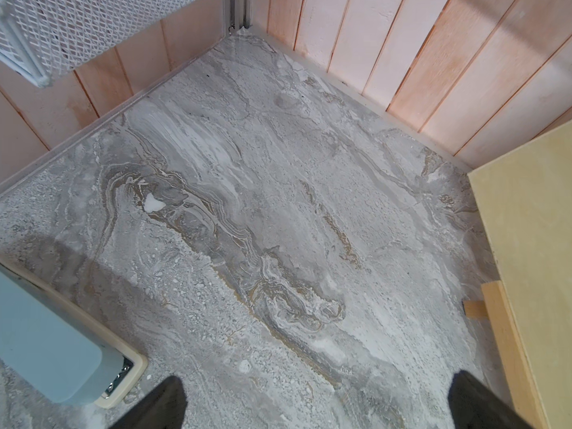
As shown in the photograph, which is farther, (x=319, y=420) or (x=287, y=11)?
(x=287, y=11)

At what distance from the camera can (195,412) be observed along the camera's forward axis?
0.732ft

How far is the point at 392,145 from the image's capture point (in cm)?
39.5

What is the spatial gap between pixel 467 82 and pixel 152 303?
1.458 ft

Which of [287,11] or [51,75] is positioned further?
[287,11]

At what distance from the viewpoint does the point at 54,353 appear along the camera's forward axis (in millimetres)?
182

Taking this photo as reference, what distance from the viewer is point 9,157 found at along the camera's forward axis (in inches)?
12.77

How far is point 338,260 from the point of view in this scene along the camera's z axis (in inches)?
11.77

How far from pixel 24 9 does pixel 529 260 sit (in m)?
0.390

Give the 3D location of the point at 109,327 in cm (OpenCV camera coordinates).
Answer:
(-14.8, 9.0, 24.6)

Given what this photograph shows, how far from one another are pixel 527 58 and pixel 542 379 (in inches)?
12.91

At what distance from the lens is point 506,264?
0.244m

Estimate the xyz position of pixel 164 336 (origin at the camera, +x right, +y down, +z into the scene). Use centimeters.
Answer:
(-10.4, 10.0, 24.7)

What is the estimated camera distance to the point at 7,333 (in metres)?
0.186

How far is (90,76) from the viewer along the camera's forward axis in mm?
358

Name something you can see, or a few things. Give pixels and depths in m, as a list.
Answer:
- blue-grey stapler [21,318]: 0.191 m

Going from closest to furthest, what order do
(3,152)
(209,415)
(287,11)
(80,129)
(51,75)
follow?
(51,75), (209,415), (3,152), (80,129), (287,11)

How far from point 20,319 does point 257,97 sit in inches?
12.66
